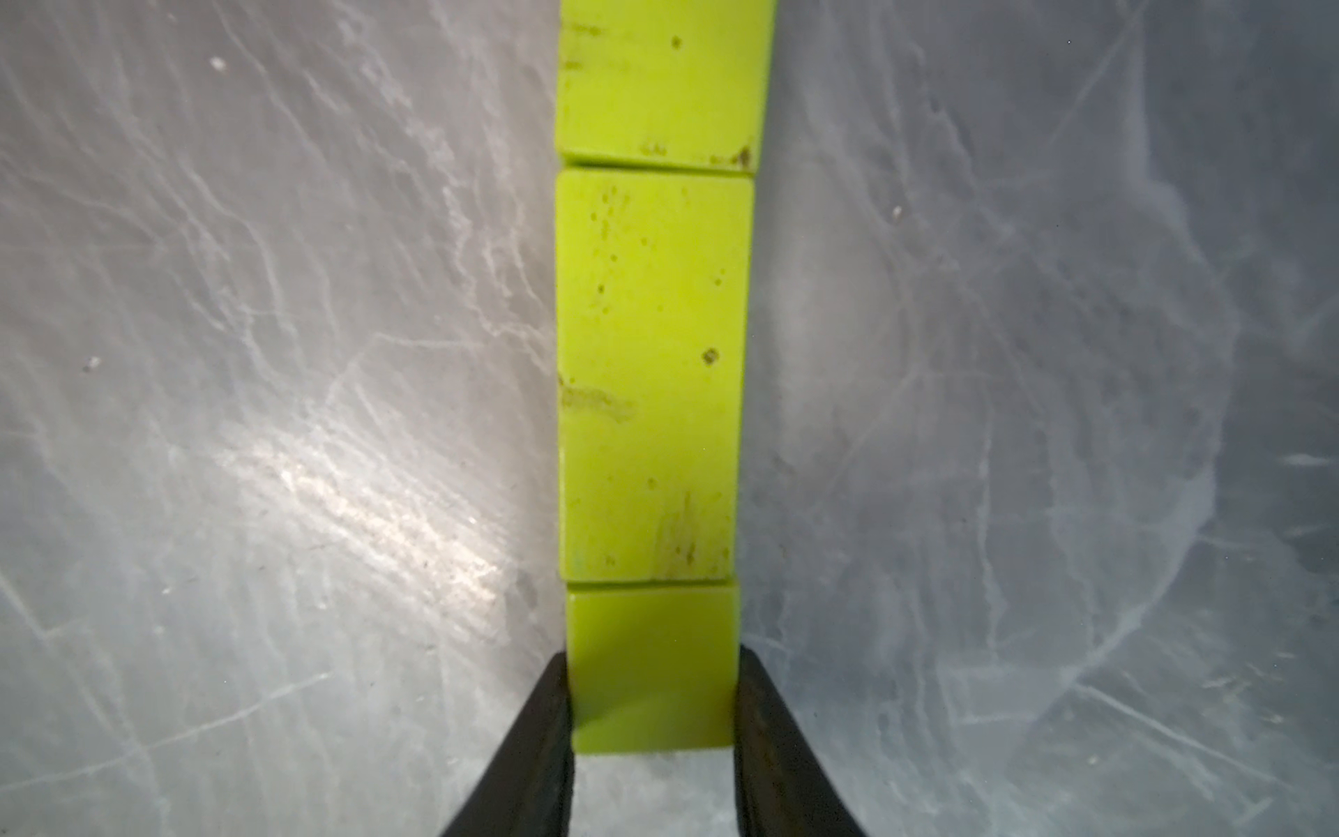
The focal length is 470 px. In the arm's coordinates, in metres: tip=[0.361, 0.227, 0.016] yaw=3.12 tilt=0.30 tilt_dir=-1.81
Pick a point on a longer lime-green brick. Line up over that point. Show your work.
Longer lime-green brick: pixel (651, 370)
Where the gripper would land: (658, 676)
Gap right in the picture ~ -0.002 m
Gap up in the picture ~ 0.060 m
Picture right, in the arm's axes = (cos(yaw), sin(yaw)) = (cos(3.12), sin(3.12)) = (-1.000, 0.022)
Picture up, in the arm's axes = (-sin(yaw), cos(yaw)) = (-0.022, -1.000)
Move = gap right * picture right + gap up * picture up = -0.002 * (-1.000, 0.022) + 0.060 * (-0.022, -1.000) = (0.001, -0.060) m
New position = tip + move = (0.361, 0.227) + (0.001, -0.060) = (0.362, 0.167) m
Length of the move = sqrt(0.001**2 + (-0.060)**2) = 0.060 m
Lined up already (within 0.02 m)? 0.060 >= 0.02, so no
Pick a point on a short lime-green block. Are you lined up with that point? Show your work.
Short lime-green block: pixel (651, 636)
Where the gripper would land: (658, 676)
Gap right in the picture ~ -0.002 m
Gap up in the picture ~ 0.017 m
Picture right, in the arm's axes = (cos(yaw), sin(yaw)) = (cos(3.12), sin(3.12)) = (-1.000, 0.022)
Picture up, in the arm's axes = (-sin(yaw), cos(yaw)) = (-0.022, -1.000)
Move = gap right * picture right + gap up * picture up = -0.002 * (-1.000, 0.022) + 0.017 * (-0.022, -1.000) = (0.002, -0.017) m
New position = tip + move = (0.361, 0.227) + (0.002, -0.017) = (0.363, 0.210) m
Length of the move = sqrt(0.002**2 + (-0.017)**2) = 0.017 m
Lined up (within 0.02 m)? 0.017 < 0.02, so yes
